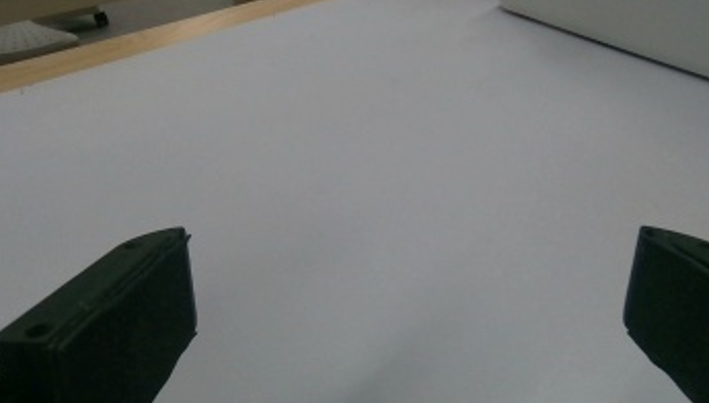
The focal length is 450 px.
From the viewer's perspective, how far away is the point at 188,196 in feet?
0.760

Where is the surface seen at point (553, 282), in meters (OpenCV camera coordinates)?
(0.087, 0.036, 0.192)

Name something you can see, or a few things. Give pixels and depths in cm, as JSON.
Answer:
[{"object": "white box", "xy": [666, 21], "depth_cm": 33.2}]

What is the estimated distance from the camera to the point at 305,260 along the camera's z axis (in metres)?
0.200

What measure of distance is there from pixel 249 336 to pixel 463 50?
0.291 m

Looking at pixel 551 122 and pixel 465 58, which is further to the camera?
pixel 465 58

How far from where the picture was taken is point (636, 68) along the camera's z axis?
34.5cm

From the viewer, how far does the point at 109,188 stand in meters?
0.236

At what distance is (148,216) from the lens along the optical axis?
220 millimetres

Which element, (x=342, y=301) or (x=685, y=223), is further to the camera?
(x=685, y=223)

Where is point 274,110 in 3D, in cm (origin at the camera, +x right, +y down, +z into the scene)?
(-5.2, -5.9, 29.4)

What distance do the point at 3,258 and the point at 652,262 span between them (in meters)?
0.245

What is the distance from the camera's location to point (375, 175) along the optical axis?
24.5 centimetres

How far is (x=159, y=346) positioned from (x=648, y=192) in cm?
25.4

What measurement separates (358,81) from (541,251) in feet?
0.599

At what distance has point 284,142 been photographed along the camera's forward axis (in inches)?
10.52

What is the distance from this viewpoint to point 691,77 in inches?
13.25

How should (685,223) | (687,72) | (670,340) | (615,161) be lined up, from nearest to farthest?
(670,340)
(685,223)
(615,161)
(687,72)
